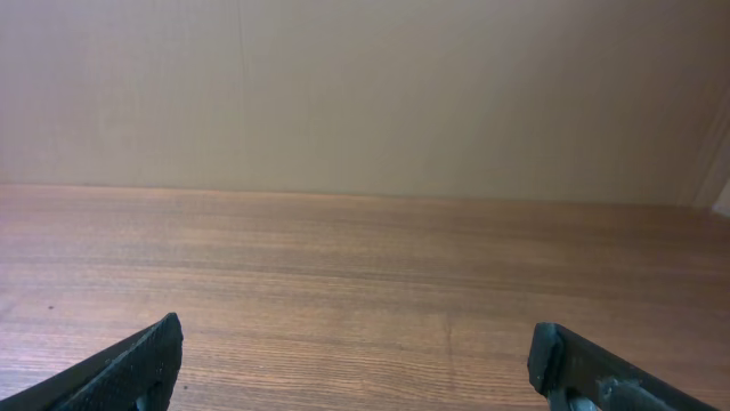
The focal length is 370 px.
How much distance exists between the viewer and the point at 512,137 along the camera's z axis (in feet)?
1.903

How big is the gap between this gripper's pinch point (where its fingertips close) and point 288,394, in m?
0.232

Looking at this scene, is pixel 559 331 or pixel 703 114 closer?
pixel 559 331

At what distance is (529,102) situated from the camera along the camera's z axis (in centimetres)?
55.5

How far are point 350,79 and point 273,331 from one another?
38.0 cm

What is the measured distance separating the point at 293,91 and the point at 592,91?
447 mm

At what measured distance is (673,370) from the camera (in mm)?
312

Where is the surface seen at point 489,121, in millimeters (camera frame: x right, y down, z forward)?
(199, -129, 572)

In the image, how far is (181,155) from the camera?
0.630 meters

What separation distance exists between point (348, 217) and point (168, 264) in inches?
9.80

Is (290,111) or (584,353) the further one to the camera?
(290,111)

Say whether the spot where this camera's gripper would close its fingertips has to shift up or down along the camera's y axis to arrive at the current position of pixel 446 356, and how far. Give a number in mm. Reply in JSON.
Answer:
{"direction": "down", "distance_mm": 99}

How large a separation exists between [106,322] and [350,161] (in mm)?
393

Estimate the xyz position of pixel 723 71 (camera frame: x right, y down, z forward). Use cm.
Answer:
(50.7, -18.6, 51.5)

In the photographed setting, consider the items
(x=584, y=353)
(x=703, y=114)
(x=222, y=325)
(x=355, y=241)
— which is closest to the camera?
(x=584, y=353)

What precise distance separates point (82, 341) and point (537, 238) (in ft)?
1.753

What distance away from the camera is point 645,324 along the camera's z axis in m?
0.361

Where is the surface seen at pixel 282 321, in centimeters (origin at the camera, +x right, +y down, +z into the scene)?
(-7.7, 11.4, 36.1)

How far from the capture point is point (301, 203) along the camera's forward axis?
601 mm

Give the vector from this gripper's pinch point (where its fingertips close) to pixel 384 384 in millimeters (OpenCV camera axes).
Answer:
(19, 110, 203)

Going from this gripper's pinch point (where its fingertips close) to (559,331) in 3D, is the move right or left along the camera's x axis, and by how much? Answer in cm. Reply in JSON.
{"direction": "right", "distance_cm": 4.7}

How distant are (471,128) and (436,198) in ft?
0.414

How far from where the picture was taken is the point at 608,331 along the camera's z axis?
35.2 centimetres

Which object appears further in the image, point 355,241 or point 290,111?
point 290,111

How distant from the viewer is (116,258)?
0.454m

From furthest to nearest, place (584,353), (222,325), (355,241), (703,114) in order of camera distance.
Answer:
(703,114)
(355,241)
(222,325)
(584,353)

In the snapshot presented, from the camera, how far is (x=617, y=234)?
1.710 ft
